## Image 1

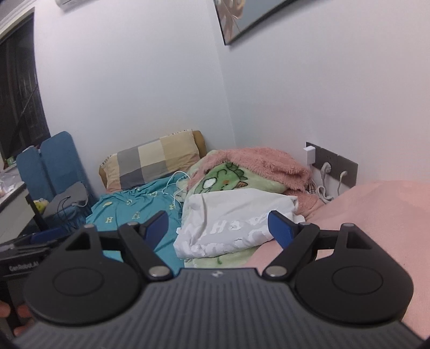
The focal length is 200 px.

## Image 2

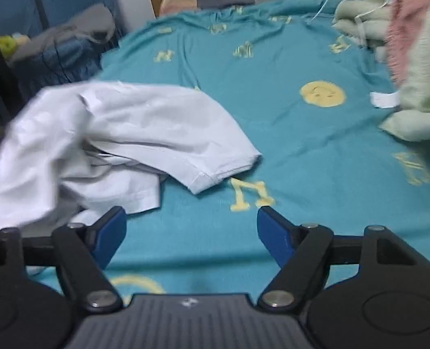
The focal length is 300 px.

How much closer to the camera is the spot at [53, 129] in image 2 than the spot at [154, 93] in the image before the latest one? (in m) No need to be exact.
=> 1.13 m
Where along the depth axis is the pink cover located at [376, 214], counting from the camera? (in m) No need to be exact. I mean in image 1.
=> 0.23 m
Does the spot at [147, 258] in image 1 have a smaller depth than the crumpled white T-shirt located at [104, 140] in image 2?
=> yep
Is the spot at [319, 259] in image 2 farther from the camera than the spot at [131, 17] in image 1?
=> nope
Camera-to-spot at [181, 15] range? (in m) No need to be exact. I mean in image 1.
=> 1.21 m
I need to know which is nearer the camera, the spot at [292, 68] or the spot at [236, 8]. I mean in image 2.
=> the spot at [292, 68]
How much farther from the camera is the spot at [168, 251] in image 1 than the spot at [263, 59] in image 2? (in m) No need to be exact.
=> 0.17 m
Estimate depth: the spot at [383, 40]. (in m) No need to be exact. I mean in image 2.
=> 0.45 m
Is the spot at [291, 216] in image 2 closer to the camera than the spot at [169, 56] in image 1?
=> yep
